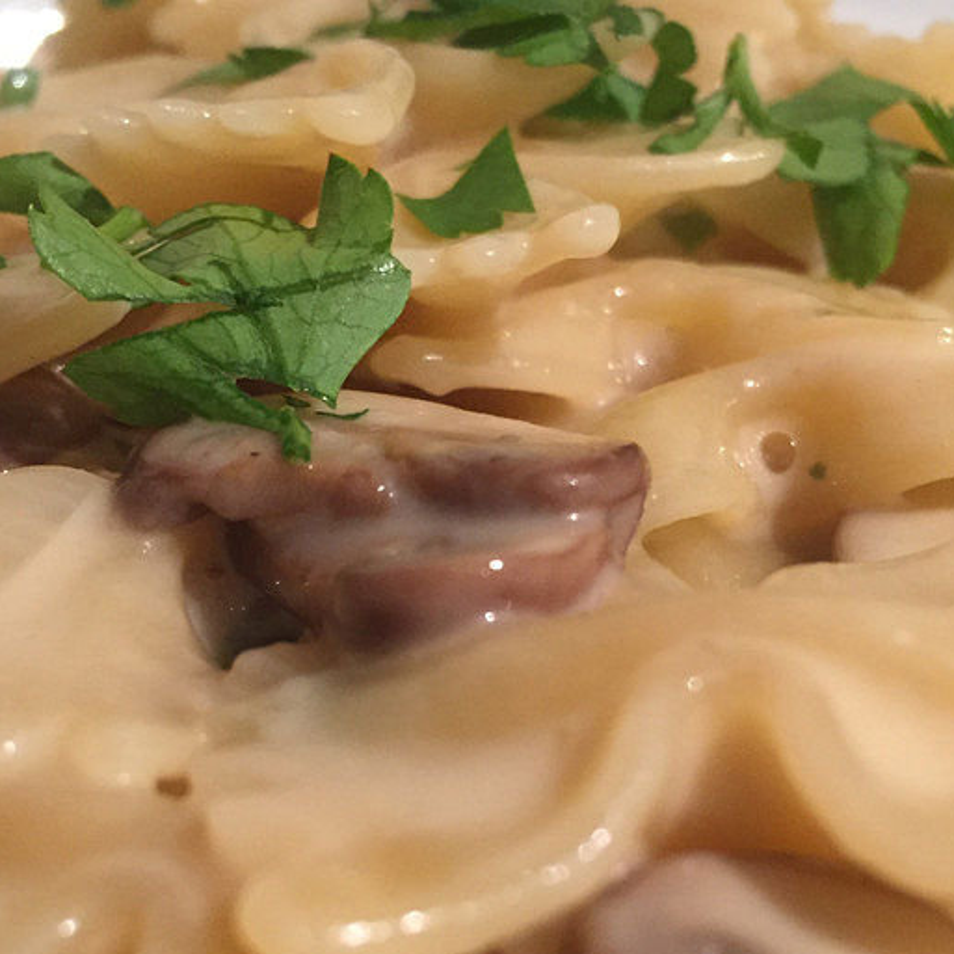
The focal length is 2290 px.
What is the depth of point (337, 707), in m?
0.10
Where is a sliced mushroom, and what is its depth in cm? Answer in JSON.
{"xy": [404, 517], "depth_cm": 10.6}
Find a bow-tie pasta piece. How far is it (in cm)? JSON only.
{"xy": [683, 700], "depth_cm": 9.7}
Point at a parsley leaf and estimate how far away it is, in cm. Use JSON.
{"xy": [261, 291], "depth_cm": 11.1}
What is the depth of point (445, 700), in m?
0.10
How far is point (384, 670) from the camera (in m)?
0.10
